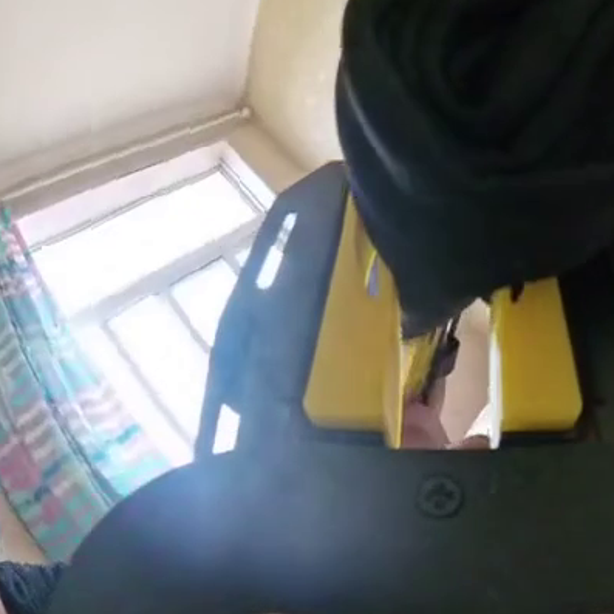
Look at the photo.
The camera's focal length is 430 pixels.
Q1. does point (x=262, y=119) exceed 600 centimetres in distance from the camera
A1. no

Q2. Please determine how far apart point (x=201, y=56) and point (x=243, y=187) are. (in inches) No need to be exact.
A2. approx. 40 inches

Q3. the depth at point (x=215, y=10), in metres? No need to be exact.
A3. approx. 2.39 metres

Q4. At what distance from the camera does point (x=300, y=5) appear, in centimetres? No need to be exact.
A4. approx. 228 centimetres

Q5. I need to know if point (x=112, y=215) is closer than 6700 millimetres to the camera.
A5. yes

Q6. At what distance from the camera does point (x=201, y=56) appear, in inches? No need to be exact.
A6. approx. 105 inches

